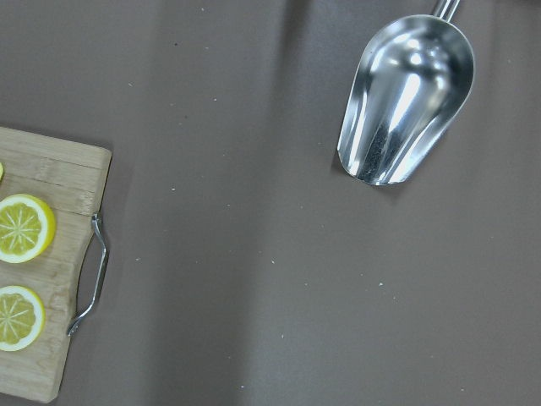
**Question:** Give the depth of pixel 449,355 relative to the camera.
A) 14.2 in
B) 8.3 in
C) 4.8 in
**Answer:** A

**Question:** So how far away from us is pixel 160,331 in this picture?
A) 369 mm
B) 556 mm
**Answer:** A

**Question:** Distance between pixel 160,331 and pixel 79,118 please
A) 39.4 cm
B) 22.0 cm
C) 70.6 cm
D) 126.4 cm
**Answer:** B

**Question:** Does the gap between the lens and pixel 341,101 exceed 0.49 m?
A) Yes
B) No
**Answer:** B

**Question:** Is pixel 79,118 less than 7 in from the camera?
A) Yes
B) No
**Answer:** B

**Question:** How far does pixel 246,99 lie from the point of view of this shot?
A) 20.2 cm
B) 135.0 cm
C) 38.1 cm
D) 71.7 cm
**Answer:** C

